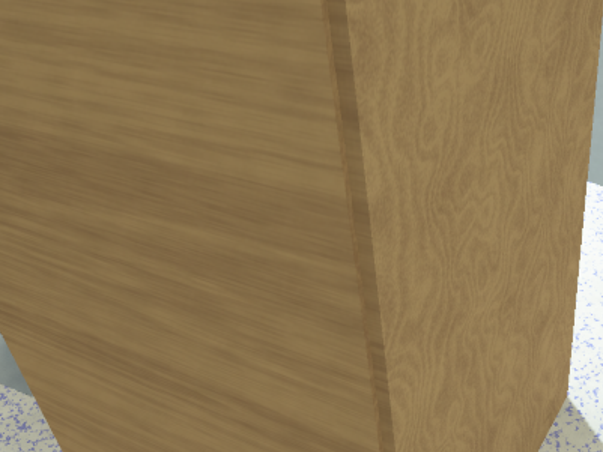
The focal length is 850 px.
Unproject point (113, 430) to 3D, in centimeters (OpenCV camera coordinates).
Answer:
(-13.0, 14.1, 57.8)

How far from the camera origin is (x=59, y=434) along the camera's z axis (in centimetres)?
64.3

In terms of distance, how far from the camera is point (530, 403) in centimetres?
61.3

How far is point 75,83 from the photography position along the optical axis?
373 millimetres

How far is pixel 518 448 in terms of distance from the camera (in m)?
0.616

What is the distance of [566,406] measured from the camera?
712 millimetres

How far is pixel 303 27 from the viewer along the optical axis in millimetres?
286

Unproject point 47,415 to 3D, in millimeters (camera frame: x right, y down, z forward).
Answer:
(-191, 142, 632)

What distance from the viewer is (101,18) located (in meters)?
0.340

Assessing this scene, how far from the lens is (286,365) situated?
1.343 ft

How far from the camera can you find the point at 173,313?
0.440 m

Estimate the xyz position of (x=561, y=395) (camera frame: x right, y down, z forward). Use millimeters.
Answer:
(220, 143, 700)
